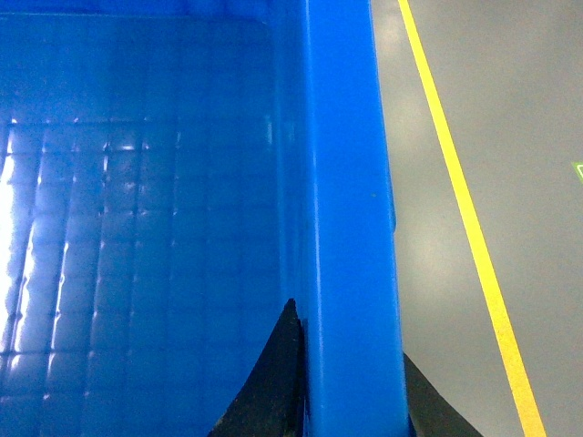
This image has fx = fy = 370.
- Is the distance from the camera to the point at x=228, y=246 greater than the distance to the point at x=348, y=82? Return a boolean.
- true
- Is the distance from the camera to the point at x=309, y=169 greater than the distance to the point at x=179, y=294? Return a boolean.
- false
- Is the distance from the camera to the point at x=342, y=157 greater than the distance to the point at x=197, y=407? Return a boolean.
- false
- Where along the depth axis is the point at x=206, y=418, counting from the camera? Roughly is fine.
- 221 mm
